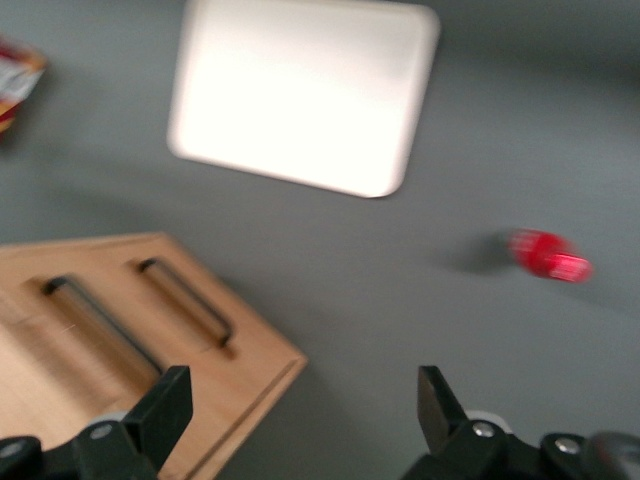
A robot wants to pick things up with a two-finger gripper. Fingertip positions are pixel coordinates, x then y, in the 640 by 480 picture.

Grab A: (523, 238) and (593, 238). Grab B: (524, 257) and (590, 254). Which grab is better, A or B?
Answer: B

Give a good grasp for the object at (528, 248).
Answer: [[533, 283], [575, 240]]

